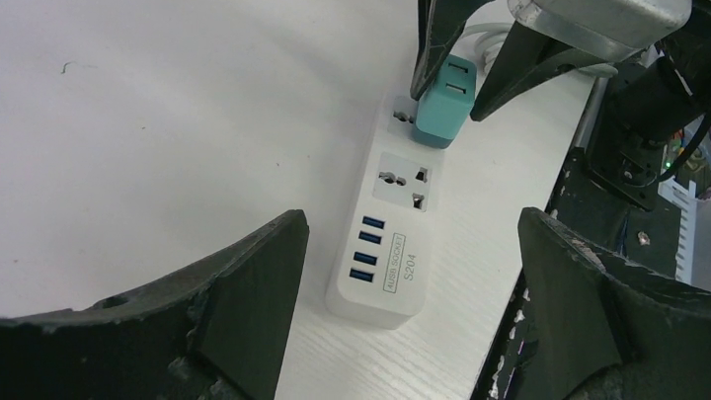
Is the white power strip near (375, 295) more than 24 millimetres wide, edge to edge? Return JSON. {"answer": true}
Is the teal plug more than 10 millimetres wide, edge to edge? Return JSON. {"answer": true}
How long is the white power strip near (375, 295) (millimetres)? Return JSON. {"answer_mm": 112}
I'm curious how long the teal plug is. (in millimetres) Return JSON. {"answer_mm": 58}
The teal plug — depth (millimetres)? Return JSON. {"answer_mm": 246}
